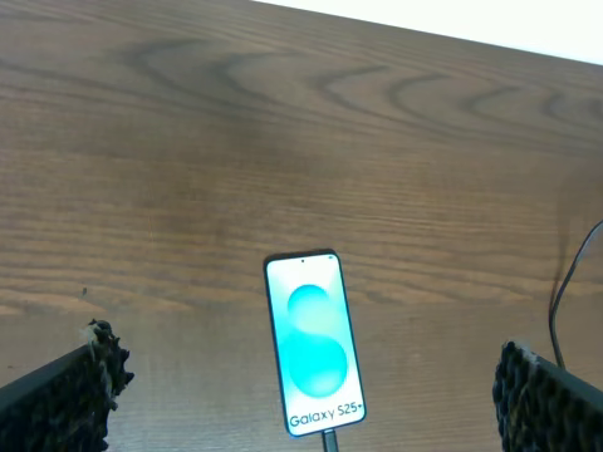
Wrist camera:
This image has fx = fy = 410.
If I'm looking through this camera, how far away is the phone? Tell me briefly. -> Depth: 37.7 cm.
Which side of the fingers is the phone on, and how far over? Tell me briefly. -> That's 0.1 cm to the right.
